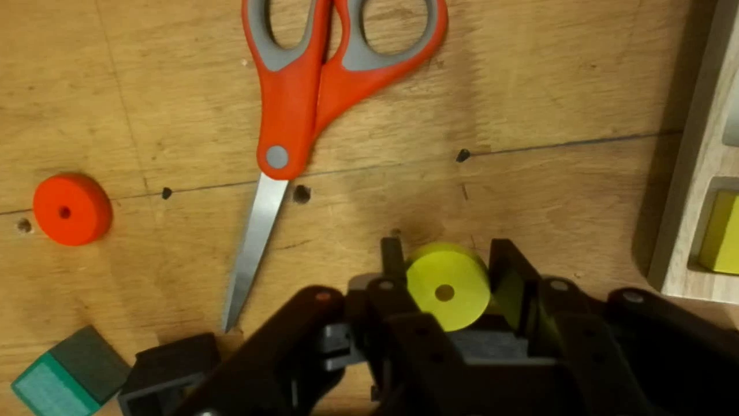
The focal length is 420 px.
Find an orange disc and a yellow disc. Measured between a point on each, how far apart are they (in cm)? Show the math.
Orange disc: at (73, 211), depth ≈ 21.3 cm
Yellow disc: at (447, 273), depth ≈ 15.9 cm
Difference across the image ≈ 18.0 cm
Depth difference = 21.3 - 15.9 = 5.4 cm
Straight-line distance = sqrt(difference across the image^2 + depth difference^2) = sqrt(18.0^2 + 5.4^2) = 18.8 cm
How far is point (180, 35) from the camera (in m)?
0.191
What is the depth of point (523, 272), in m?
0.137
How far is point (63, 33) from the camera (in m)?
0.200
